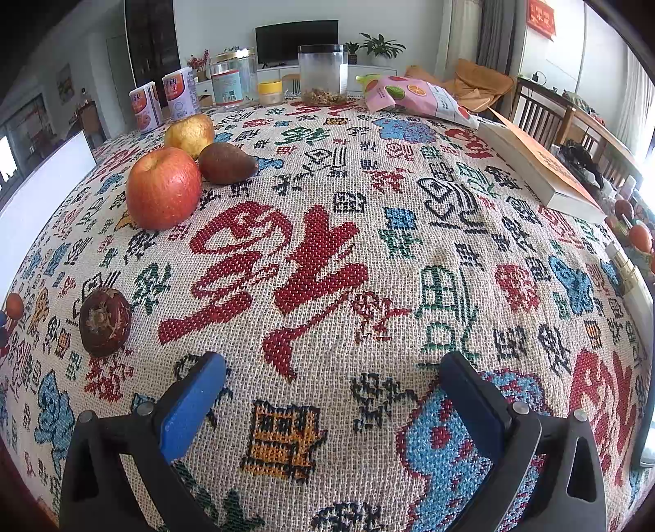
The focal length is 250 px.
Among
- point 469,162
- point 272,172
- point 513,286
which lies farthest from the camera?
point 469,162

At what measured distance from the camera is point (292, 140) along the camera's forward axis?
25.6 cm

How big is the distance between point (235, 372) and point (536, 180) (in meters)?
0.34

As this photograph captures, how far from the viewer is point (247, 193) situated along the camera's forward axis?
0.19 metres

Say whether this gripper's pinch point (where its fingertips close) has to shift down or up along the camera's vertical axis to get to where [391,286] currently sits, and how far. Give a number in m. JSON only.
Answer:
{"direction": "up", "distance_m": 0.034}

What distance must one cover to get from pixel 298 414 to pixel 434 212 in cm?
16.2

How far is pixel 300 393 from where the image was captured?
0.337 ft

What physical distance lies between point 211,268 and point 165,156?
99 millimetres

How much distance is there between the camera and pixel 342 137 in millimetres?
261

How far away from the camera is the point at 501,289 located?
13.3 centimetres

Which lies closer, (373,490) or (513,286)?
(373,490)

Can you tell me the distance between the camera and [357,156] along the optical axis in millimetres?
227

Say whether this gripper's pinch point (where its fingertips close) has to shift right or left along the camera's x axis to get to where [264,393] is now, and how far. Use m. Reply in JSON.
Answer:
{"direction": "left", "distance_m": 0.031}

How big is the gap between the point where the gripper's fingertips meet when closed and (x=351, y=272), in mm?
45

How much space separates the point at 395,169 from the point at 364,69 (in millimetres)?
2643

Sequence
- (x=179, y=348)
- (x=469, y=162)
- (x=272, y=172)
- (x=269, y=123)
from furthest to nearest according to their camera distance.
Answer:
(x=269, y=123) > (x=469, y=162) > (x=272, y=172) > (x=179, y=348)

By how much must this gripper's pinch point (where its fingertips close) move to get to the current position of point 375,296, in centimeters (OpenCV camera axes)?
(2.2, -2.8, 0.1)

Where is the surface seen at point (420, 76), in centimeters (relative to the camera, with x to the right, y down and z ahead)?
(67.5, -155.6, 135.3)

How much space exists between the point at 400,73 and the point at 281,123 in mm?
2587

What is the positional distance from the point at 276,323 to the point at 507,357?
0.12m

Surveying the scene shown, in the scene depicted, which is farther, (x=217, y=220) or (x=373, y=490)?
(x=217, y=220)

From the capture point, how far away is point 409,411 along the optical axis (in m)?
0.10

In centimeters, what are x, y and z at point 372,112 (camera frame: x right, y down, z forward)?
(6.5, -26.6, 32.8)

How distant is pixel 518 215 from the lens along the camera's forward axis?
6.93 inches

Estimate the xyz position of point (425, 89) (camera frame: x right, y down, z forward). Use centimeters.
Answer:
(15.7, -31.9, 30.7)

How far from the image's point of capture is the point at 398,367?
108 millimetres
